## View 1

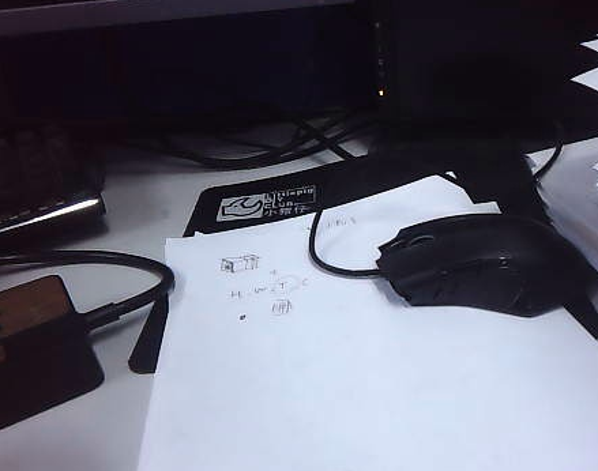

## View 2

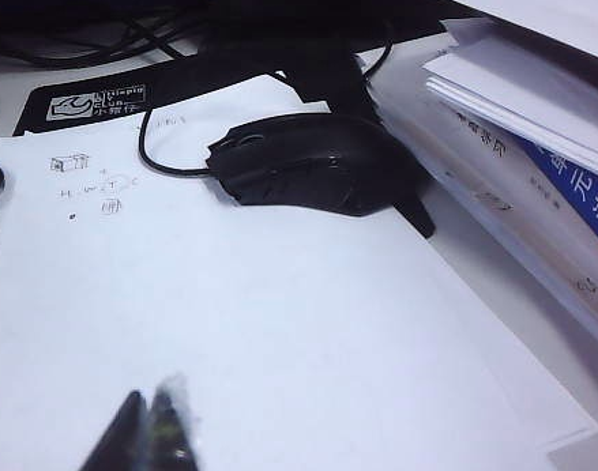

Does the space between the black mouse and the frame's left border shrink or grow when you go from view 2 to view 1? grow
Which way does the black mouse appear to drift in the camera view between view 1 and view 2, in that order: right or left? left
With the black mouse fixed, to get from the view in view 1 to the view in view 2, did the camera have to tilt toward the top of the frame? no
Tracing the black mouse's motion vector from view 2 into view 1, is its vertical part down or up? down
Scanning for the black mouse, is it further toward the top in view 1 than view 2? no
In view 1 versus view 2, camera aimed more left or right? left
